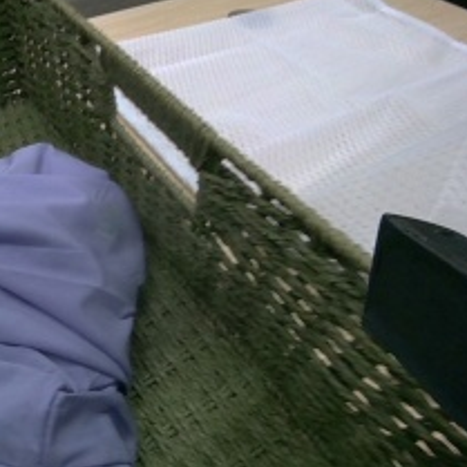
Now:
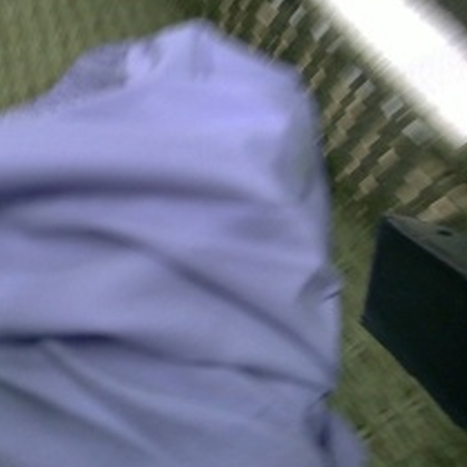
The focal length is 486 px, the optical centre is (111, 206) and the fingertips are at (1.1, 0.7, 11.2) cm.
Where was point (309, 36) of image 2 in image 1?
[119, 151]
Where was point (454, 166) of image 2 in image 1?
[196, 223]
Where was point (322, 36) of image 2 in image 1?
[125, 150]
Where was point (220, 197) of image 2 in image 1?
[36, 242]
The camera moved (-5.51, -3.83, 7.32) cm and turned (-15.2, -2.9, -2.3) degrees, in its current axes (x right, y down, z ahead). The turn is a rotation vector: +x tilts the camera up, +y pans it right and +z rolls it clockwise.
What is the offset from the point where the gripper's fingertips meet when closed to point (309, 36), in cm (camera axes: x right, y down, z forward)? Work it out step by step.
Same point in image 1: (119, 151)
Lens distortion: small
Without the rotation = (119, 151) rotated by (15.2, 2.9, 2.3) degrees = (150, 14)
Shift in x = 150 - 309 = -159 px
Pixels from centre = 150 - 111 = 39 px
Depth = (focal length * move right - pixels from centre * move ahead) / shift = (486 * (-5.51) - 39 * 7.32) / (-159) = (-2677.86 - 285.48) / (-159) = -2963.34 / (-159) = 18.6 cm
Right of the camera = (x - centre x) * depth / focal length = (309 - 111) * 18.6 / 486 = 7.6 cm
Down from the camera = (y - centre y) * depth / focal length = (36 - 206) * 18.6 / 486 = -6.5 cm
From the fingertips = (right, down, depth) - fingertips = (7.6, -6.5, 18.6) - (1.1, 0.7, 11.2) = (6.5, -7.2, 7.4) cm
Between the fingers? no
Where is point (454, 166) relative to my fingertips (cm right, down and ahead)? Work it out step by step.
Same point in image 1: (196, 223)
Lens distortion: small
Without the rotation = (196, 223) rotated by (15.2, 2.9, 2.3) degrees = (226, 96)
Shift in x = 226 - 454 = -228 px
Pixels from centre = 226 - 111 = 115 px
Depth = (focal length * move right - pixels from centre * move ahead) / shift = (486 * (-5.51) - 115 * 7.32) / (-228) = (-2677.86 - 841.8) / (-228) = -3519.66 / (-228) = 15.4 cm
Right of the camera = (x - centre x) * depth / focal length = (454 - 111) * 15.4 / 486 = 10.9 cm
Down from the camera = (y - centre y) * depth / focal length = (166 - 206) * 15.4 / 486 = -1.3 cm
From the fingertips = (right, down, depth) - fingertips = (10.9, -1.3, 15.4) - (1.1, 0.7, 11.2) = (9.8, -2.0, 4.2) cm
Between the fingers? no
